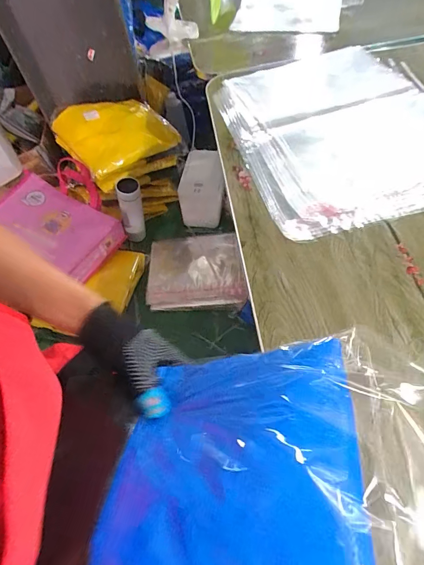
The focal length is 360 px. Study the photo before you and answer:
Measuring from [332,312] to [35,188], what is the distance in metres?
0.91

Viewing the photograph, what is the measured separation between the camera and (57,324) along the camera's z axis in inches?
14.89

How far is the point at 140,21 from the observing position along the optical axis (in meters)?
1.23

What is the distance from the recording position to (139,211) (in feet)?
3.38

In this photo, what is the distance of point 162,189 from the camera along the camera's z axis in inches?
43.91

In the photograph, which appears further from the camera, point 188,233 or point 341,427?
point 188,233

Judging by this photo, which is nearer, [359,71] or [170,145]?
[359,71]

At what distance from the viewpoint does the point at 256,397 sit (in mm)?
291

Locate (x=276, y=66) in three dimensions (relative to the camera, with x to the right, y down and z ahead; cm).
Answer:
(14.4, -47.9, 79.9)

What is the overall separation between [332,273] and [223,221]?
2.218 ft

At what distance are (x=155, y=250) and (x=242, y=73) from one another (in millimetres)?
529

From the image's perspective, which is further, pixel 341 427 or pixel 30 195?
pixel 30 195

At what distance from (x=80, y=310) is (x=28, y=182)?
80.0 centimetres

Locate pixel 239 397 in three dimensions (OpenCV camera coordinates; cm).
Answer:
(2.3, 9.5, 29.8)

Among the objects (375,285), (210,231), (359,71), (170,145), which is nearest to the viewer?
(375,285)

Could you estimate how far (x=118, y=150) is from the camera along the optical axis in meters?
0.93

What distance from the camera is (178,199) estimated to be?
112.0cm

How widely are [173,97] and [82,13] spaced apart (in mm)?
346

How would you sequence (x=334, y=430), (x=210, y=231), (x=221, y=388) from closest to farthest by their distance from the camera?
(x=334, y=430) < (x=221, y=388) < (x=210, y=231)

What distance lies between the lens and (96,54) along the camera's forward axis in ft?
3.10

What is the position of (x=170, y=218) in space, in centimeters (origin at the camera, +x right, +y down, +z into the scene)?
(-13.5, -20.7, 116.6)

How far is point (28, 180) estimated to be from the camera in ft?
3.31

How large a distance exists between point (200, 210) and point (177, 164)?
0.15 m
